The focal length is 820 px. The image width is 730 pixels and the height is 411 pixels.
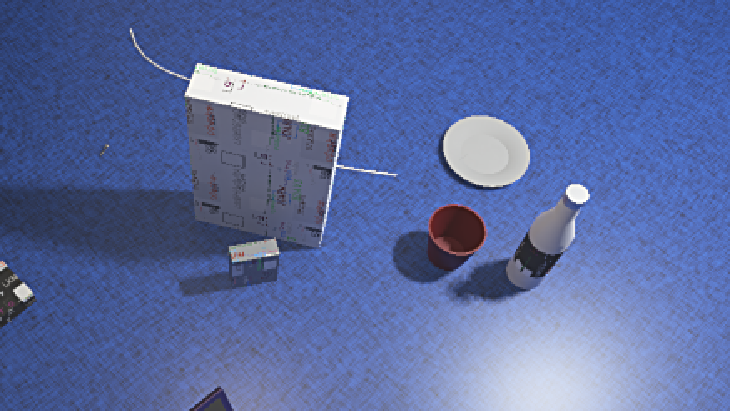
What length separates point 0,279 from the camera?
1.171m

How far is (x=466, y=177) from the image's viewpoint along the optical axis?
1.399m

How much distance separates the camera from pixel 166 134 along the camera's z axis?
1383 millimetres

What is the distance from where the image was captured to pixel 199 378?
3.820 feet

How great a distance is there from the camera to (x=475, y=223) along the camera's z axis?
1.296 m

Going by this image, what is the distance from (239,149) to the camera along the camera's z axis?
112.1 centimetres

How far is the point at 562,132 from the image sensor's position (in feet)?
4.906

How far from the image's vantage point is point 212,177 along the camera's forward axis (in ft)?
3.910

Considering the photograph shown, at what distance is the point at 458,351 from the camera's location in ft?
4.082
